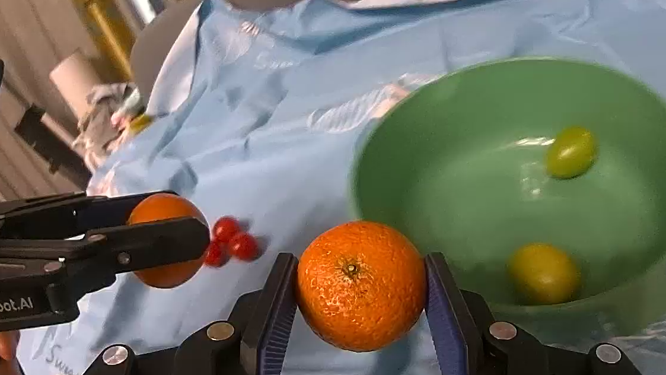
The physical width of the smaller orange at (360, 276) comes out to 3.8 centimetres.
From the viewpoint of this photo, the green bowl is 28.2 centimetres away.
